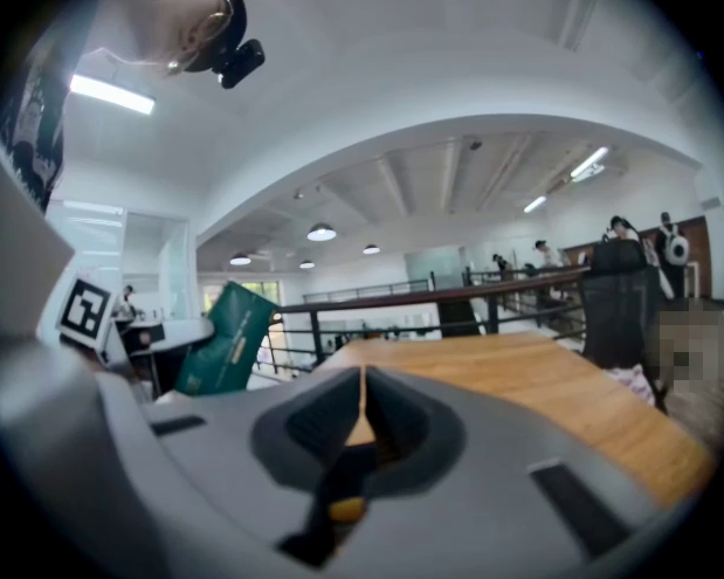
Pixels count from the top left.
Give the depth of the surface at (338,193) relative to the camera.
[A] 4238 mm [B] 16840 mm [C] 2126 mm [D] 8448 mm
A
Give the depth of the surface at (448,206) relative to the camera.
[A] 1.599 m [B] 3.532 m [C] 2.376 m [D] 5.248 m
D
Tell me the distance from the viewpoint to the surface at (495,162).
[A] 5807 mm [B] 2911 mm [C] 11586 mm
B
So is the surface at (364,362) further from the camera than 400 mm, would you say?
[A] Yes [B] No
A
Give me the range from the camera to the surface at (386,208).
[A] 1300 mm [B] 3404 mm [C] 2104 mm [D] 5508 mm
D
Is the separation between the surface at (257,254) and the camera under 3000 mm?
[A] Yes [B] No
B
